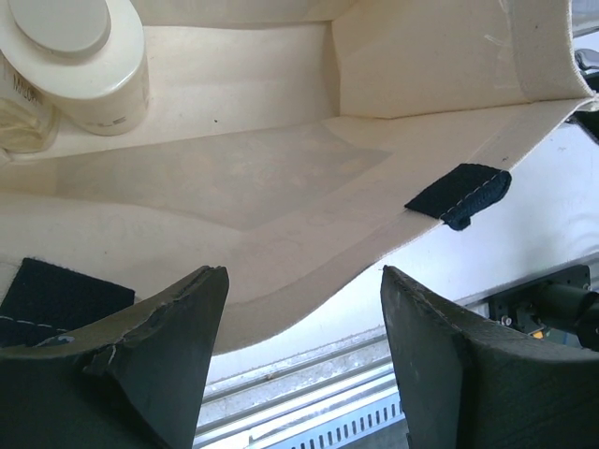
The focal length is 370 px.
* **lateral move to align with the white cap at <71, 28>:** left 107 mm
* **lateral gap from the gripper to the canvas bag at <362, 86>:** right 53 mm
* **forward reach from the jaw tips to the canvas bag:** 225 mm
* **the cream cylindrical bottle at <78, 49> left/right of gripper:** left
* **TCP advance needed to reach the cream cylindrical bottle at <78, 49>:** 90 mm
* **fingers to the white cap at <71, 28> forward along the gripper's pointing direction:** 95 mm
